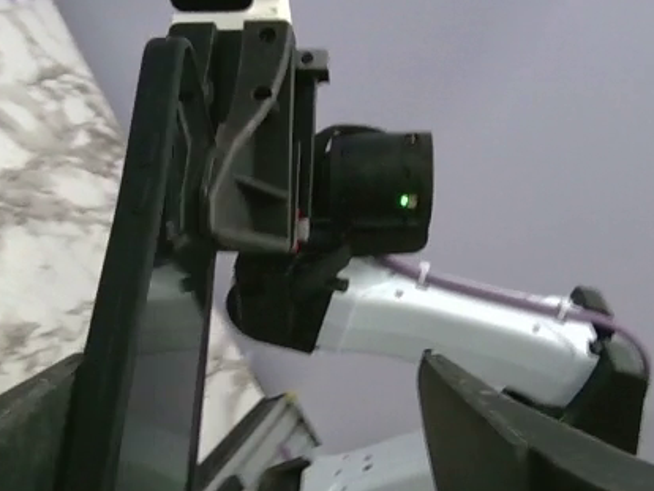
1. Which one is deeper in the image, the surface at (154,21) or the surface at (315,196)?
The surface at (154,21) lies farther out.
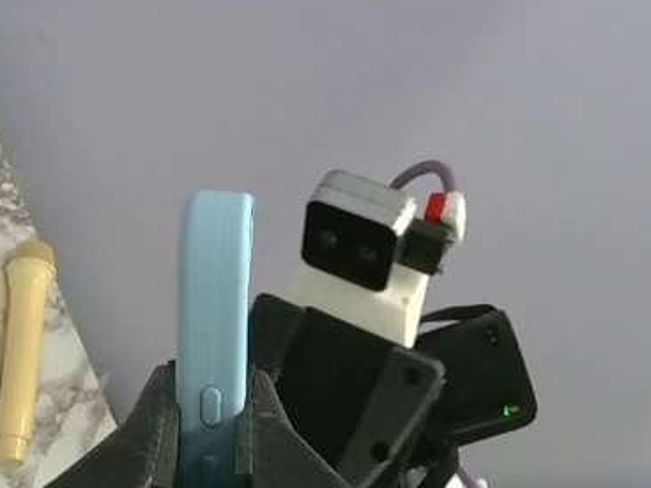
2. Which one is deeper in the image, the surface at (335,363) or the surface at (437,32)?
The surface at (437,32) lies farther out.
